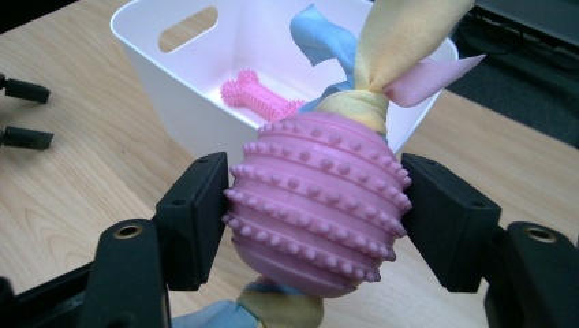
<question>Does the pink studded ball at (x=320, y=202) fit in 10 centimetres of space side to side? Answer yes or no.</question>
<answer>yes</answer>
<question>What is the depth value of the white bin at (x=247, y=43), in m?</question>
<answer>The white bin at (x=247, y=43) sits about 0.387 metres away.</answer>
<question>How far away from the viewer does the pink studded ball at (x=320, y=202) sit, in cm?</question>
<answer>That's 7.3 centimetres.</answer>
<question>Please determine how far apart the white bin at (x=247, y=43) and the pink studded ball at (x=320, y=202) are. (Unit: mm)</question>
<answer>Roughly 361 millimetres.</answer>
